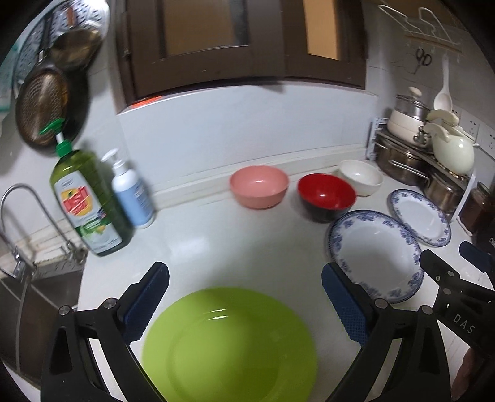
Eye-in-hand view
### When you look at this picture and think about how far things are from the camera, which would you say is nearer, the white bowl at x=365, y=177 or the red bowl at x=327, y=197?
The red bowl

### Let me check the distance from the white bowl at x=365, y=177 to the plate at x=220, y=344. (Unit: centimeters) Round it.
51 cm

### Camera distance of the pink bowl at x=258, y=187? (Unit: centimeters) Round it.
44 cm

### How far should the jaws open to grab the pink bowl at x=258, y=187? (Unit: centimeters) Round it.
12 cm

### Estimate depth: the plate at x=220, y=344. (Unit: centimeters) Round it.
20 cm

